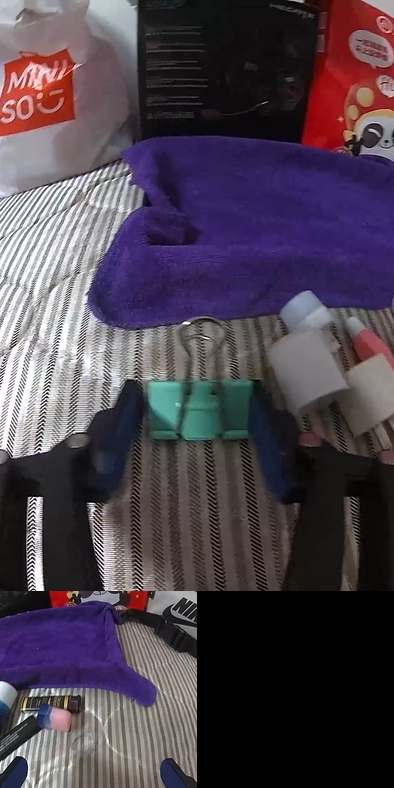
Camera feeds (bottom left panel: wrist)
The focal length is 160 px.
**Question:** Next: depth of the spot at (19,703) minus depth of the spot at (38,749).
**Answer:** 38mm

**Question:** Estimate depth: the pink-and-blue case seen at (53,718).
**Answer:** 154mm

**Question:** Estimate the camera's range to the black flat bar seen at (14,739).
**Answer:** 156mm

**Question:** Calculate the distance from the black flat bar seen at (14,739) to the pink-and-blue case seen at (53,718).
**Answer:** 57mm

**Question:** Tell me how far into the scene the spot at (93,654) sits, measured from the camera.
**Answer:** 251mm

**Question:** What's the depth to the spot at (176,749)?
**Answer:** 159mm

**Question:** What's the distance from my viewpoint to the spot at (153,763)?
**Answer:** 151mm

